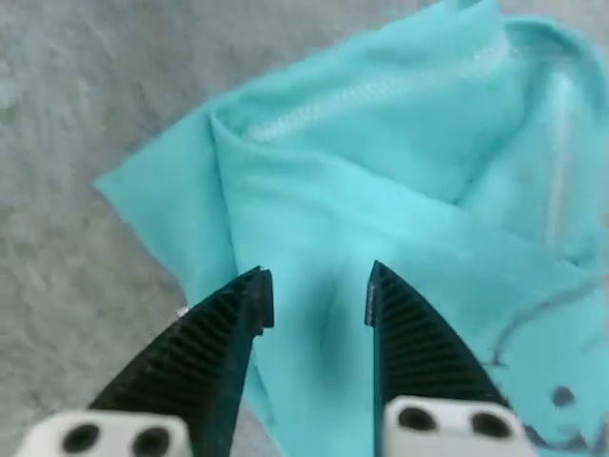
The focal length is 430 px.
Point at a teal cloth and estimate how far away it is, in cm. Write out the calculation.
Position in the image: (400, 182)
Edge pixels: (135, 228), (599, 228)
Span in pixels = 599 - 135 = 464 px
Real span ≈ 15.5 cm
Depth = focal length × real span / span in pixels = 430 × 15.5 / 464 = 14.4 cm
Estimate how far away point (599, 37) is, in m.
0.126
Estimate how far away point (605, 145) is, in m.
0.137
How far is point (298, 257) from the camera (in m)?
0.148
